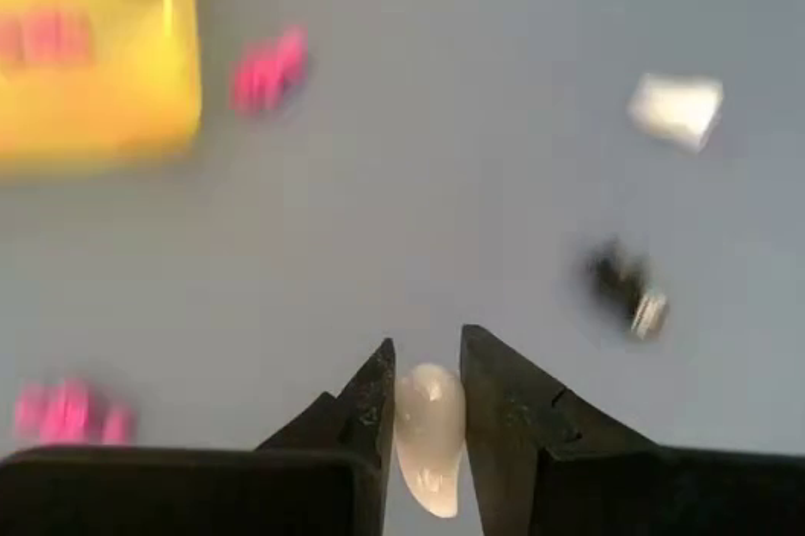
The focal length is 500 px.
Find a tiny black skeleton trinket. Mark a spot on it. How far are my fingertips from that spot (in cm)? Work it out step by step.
Where the fingertips would meet: pixel (406, 353), depth ≈ 11.0 cm
Tiny black skeleton trinket: pixel (619, 274), depth ≈ 18.5 cm
Forward = object depth - fingertip depth = 18.5 - 11.0 = 7.5 cm
Right of the fingertips ≈ 8.8 cm
Down from the fingertips ≈ -1.6 cm
Straight-line distance = sqrt(forward^2 + right^2 + down^2) = sqrt(7.5^2 + 8.8^2 + (-1.6)^2) = 11.7 cm
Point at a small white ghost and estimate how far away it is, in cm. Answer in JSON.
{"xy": [429, 393], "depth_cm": 9.6}
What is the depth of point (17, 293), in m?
0.172
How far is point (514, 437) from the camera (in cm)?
6.5
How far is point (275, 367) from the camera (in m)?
0.173
